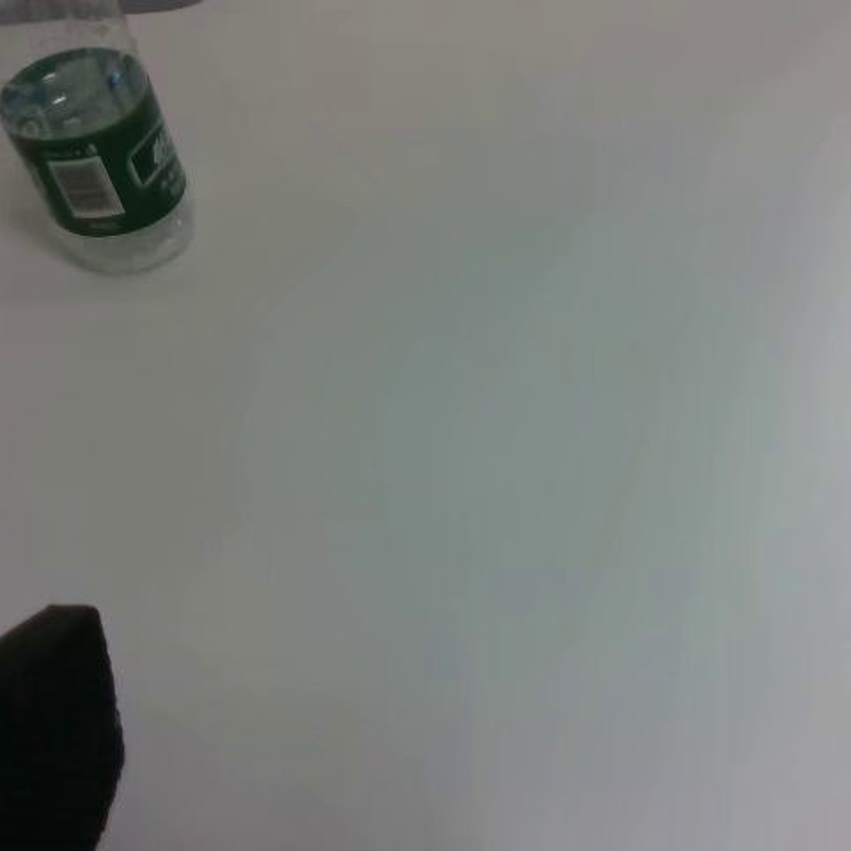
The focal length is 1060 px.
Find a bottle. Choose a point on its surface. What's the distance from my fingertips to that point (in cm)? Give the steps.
Where the fingertips would meet: pixel (575, 706), depth ≈ 12.0 cm
Bottle: pixel (89, 160), depth ≈ 40.3 cm
Forward = object depth − fingertip depth = 40.3 − 12.0 = 28.3 cm
Right of the fingertips ≈ -17.1 cm
Down from the fingertips ≈ -13.2 cm
Distance = √(forward² + right² + down²) = √(28.3² + (-17.1)² + (-13.2)²) = 35.6 cm
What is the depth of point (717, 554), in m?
0.360
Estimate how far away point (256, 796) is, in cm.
31.5
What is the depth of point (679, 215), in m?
0.463
